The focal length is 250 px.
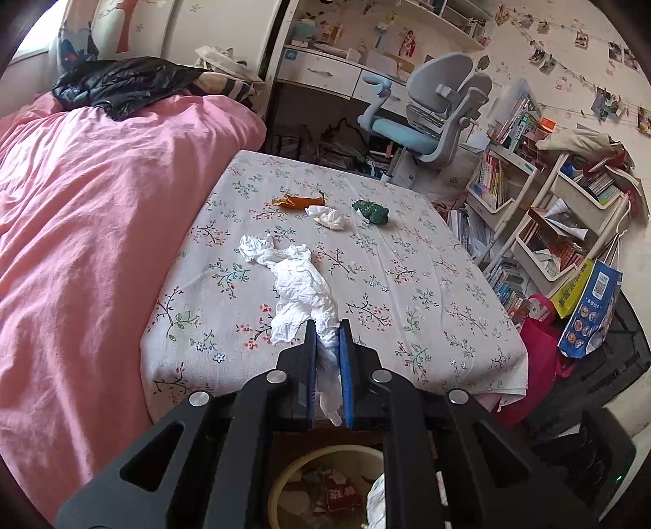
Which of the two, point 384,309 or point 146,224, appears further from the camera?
point 384,309

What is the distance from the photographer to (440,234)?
1.593ft

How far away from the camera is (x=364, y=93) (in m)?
1.099

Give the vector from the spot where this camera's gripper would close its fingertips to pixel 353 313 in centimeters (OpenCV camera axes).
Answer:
(3.2, 1.8, 13.3)

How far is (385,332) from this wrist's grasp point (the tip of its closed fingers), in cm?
14.5

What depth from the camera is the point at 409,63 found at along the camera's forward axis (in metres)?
1.324

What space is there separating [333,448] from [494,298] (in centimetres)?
36.2

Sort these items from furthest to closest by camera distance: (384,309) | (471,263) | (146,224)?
(471,263), (384,309), (146,224)

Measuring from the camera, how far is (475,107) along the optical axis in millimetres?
675

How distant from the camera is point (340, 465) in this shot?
36.3 centimetres

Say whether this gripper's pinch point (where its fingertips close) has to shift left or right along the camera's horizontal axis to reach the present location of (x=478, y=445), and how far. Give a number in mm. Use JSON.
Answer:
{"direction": "right", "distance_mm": 37}

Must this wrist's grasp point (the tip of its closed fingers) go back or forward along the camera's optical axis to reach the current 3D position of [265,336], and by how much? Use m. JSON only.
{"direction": "forward", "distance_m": 0.079}

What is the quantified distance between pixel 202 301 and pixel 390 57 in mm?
1948

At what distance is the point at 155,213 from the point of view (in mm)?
235

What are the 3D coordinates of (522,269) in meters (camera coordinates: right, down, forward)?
(0.904, 0.022, 0.879)

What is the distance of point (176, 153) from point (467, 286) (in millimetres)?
523

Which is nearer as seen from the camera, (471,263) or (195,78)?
(471,263)

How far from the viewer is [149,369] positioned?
15.4 centimetres

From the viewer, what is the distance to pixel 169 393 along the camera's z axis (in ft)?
0.530

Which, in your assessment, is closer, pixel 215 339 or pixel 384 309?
pixel 215 339

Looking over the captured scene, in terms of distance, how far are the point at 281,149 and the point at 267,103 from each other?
1.414ft

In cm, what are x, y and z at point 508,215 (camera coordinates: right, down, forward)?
(74.5, -19.9, 80.0)

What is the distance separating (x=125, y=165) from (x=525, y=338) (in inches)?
40.09

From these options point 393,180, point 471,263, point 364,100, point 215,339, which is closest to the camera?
point 215,339

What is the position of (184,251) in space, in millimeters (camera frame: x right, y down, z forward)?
(-155, -15, 249)

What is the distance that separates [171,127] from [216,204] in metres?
0.251

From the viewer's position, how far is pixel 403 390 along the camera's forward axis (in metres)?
0.064
